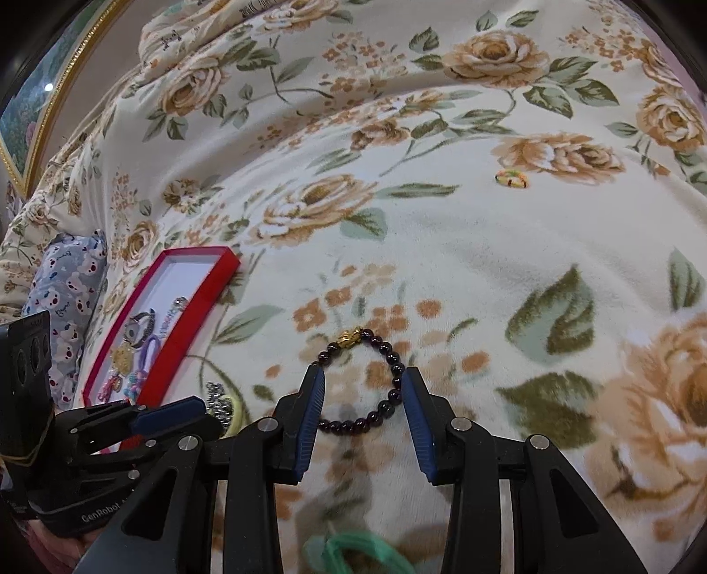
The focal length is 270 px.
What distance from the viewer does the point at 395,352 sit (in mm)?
149

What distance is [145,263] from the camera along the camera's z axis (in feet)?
1.553

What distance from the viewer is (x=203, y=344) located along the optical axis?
228 millimetres

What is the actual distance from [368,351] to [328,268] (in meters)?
0.081

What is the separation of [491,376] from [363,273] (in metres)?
0.112

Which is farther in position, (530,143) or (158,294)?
(158,294)

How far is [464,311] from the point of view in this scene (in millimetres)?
147

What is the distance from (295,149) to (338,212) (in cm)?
24.1

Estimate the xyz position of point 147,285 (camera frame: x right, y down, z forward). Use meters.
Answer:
(-0.344, -0.029, 0.345)

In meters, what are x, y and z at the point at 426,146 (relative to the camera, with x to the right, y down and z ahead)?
(0.078, -0.180, 0.270)

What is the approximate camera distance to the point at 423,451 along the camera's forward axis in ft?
0.246

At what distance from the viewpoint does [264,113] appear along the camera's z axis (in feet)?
1.262

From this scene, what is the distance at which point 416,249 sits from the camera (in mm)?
185

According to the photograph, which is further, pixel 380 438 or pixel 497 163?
pixel 497 163

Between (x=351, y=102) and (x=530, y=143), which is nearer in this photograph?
(x=530, y=143)

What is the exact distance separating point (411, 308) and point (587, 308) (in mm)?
108

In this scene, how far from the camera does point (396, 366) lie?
0.470 ft

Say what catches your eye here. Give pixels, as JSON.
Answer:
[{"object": "small yellow ring", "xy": [511, 179]}, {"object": "grey patterned pillow", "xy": [66, 300]}, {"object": "dark bead bracelet", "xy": [391, 384]}]
